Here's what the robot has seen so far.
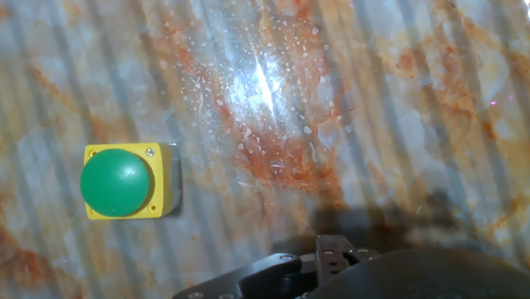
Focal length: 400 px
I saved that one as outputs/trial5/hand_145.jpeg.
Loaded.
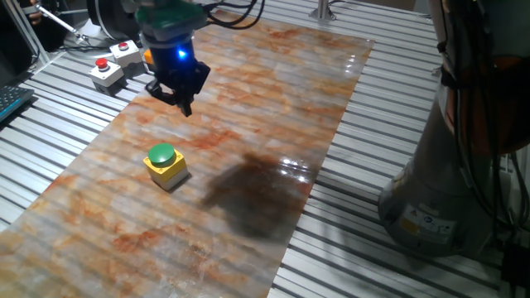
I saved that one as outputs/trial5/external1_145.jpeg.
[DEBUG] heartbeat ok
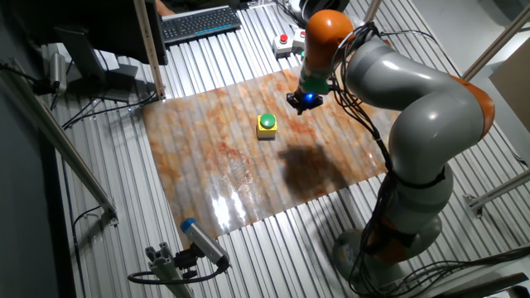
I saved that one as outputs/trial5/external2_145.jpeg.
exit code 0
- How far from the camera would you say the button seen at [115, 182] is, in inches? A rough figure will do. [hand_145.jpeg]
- About 14 inches.
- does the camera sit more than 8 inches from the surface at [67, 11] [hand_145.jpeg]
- Yes.
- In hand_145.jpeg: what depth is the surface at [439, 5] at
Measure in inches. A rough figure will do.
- About 17 inches.
